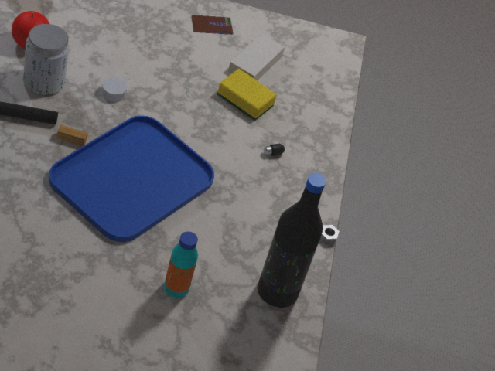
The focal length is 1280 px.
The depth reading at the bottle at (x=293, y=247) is 7.0 feet.
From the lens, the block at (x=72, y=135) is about 7.9 feet away.
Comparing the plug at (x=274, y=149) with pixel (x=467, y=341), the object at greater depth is pixel (x=467, y=341).
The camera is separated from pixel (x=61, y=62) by 8.0 feet.
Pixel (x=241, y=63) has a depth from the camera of 8.6 feet.
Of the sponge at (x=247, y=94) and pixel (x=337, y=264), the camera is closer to the sponge at (x=247, y=94).
